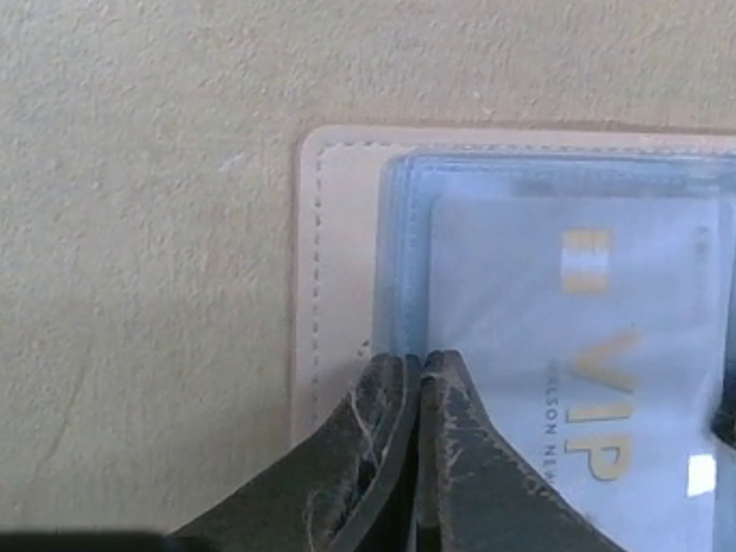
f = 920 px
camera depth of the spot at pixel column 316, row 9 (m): 0.141
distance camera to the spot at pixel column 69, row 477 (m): 0.153
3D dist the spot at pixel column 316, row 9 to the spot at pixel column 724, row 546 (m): 0.126
